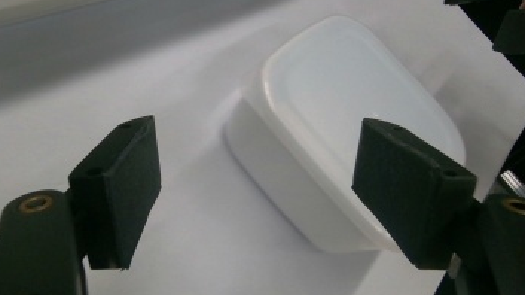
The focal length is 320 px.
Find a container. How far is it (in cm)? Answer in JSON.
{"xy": [359, 109], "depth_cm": 17.6}
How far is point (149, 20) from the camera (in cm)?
22.2
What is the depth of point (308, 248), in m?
0.205
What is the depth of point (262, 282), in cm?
18.4
